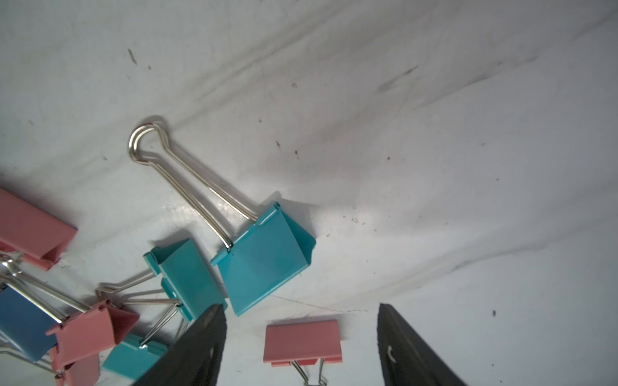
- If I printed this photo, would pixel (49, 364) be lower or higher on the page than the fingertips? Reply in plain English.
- Pixel (49, 364) is lower in the photo.
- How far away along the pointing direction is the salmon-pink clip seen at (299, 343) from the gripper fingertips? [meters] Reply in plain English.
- Ignoring sideways offset, the salmon-pink clip seen at (299, 343) is ahead of the fingertips along the approach axis by 0.021 m.
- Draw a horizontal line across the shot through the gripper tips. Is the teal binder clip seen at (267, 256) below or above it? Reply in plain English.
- In the shot, the teal binder clip seen at (267, 256) is above the gripper tips.
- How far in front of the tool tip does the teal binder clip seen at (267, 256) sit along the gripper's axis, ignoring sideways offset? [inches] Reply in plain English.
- In the pointing direction, the distance still to close between the jaws and the teal binder clip seen at (267, 256) is 0.7 in.
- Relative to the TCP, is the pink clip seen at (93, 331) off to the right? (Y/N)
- N
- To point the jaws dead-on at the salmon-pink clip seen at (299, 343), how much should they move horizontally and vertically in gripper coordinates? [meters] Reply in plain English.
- In the end effector's frame, pointing the fingers straight at the salmon-pink clip seen at (299, 343) calls for a shift of 0.002 m to the left and 0.054 m down.
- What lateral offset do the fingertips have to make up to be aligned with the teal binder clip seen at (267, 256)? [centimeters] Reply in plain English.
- Seen from the wrist camera, the teal binder clip seen at (267, 256) is offset from the fingertips by 1.7 cm to the left.
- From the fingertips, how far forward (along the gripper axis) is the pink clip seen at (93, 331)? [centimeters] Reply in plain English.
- Moving straight along its axis, the tool tip reaches the level of the pink clip seen at (93, 331) after 1.6 cm.
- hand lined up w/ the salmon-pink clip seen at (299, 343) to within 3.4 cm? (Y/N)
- N
